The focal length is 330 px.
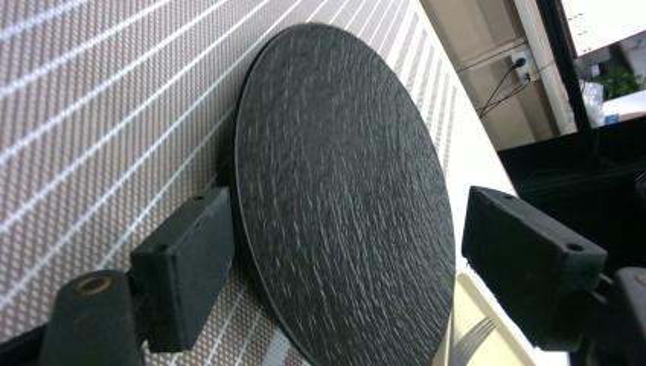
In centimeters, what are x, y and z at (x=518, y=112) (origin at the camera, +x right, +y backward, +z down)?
(103.5, -173.9, -37.7)

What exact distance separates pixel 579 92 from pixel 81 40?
1517mm

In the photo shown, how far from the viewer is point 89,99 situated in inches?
4.44

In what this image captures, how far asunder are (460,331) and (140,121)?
29.5 cm

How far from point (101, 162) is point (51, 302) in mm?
46

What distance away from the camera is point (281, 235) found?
0.473 ft

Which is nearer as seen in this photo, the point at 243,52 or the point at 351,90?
the point at 243,52

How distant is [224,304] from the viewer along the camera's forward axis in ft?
0.44

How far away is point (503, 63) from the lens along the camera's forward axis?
1.57 m

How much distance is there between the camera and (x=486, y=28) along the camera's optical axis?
1.43 metres

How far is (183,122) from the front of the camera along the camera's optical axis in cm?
13.9

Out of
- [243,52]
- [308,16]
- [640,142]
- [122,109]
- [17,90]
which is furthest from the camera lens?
[640,142]

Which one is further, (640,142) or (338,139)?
(640,142)

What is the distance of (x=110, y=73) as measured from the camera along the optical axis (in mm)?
120

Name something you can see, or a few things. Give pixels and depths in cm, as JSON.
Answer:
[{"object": "plate", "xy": [343, 199], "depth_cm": 19.5}]

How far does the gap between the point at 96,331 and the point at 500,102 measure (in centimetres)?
198.3

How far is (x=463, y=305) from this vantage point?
308mm

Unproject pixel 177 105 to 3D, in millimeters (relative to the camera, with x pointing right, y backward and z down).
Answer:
(-61, -138, -32)
